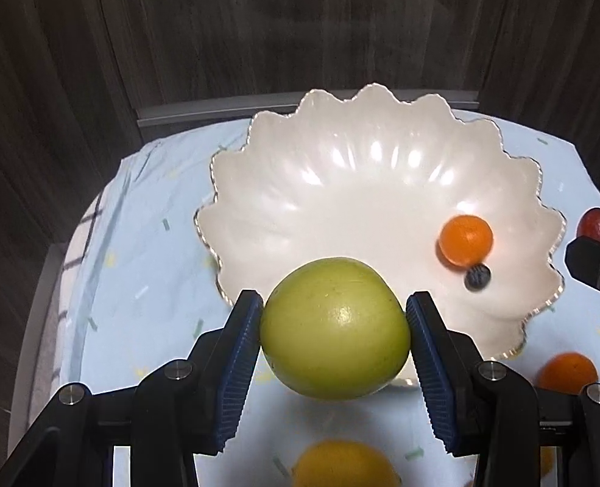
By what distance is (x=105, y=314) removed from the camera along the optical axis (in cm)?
28.2

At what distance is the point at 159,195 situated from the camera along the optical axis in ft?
1.18

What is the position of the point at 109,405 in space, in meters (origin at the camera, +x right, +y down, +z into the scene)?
(-0.043, 0.037, 0.071)

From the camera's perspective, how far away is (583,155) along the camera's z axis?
26.06 inches

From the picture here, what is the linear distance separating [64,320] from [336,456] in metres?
0.25

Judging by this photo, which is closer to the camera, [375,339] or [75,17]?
[375,339]

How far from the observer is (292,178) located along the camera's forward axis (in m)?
0.34

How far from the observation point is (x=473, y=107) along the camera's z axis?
1.862 feet

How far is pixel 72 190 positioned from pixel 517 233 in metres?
0.79

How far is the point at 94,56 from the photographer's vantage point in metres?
0.46

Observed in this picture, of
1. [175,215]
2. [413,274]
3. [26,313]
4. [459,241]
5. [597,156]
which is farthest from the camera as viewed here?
[26,313]

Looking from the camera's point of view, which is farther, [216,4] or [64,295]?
[216,4]

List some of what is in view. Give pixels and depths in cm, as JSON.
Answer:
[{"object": "lemon", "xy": [343, 479], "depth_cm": 17.4}, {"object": "green apple", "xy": [336, 327], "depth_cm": 9.9}, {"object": "light blue cloth", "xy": [144, 279], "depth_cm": 30.4}, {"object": "blueberry", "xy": [477, 279], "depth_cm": 27.3}, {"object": "white scalloped bowl", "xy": [339, 187], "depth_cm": 35.3}, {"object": "red fruit", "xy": [596, 224], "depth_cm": 12.4}]

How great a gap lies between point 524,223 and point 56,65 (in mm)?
662

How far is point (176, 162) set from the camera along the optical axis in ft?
1.27

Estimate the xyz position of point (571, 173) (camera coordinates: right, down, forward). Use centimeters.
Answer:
(31.7, -7.6, 34.9)

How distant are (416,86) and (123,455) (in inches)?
23.86

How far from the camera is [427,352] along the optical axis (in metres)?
0.09
